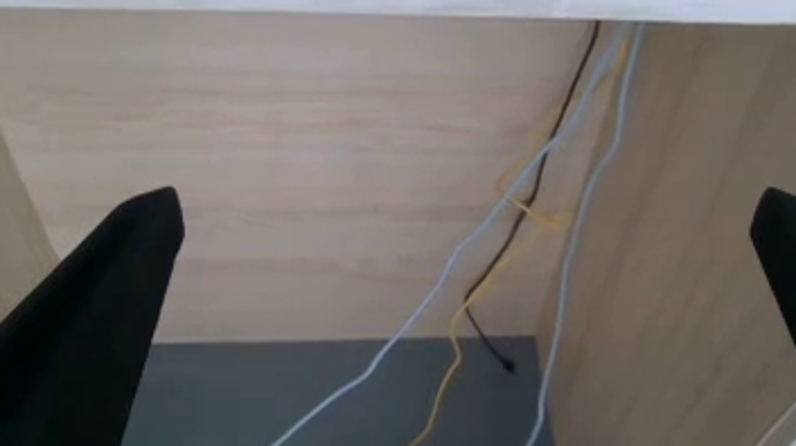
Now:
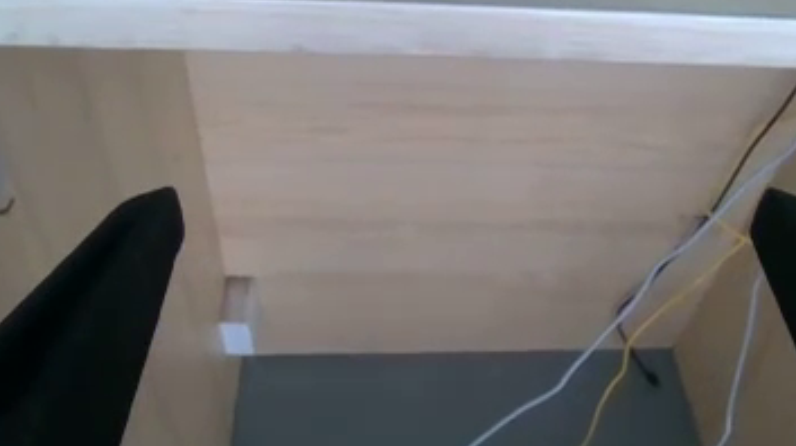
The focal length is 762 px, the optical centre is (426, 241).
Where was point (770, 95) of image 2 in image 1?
[560, 73]
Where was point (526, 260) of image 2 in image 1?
[357, 245]
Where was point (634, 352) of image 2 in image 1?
[485, 340]
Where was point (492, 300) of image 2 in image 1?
[335, 287]
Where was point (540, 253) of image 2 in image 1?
[370, 239]
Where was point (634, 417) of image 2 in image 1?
[485, 404]
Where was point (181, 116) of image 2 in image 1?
out of view
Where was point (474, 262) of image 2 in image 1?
[305, 248]
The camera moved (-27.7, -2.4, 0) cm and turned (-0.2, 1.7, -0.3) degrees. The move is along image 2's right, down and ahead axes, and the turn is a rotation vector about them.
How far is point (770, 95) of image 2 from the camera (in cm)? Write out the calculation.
Match in image 1: (560, 73)
Lens distortion: small
Corrected for the turn = (560, 73) rotated by (0.2, -1.7, 0.3) degrees = (538, 72)
Disparity in x = 538 − 770 = -232 px
Pixels from centre = 538 − 426 = 112 px
Depth = (focal length × move right − pixels from centre × move ahead) / disparity = (762 × (-27.7) − 112 × 0) / (-232) = (-21107.4 − 0) / (-232) = -21107.4 / (-232) = 91.0 cm
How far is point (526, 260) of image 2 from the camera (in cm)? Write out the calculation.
Match in image 1: (357, 245)
Lens distortion: small
Corrected for the turn = (357, 245) rotated by (0.2, -1.7, 0.3) degrees = (334, 242)
Disparity in x = 334 − 526 = -192 px
Pixels from centre = 334 − 426 = -92 px
Depth = (focal length × move right − pixels from centre × move ahead) / disparity = (762 × (-27.7) − (-92) × 0) / (-192) = (-21107.4 − 0) / (-192) = -21107.4 / (-192) = 109.9 cm
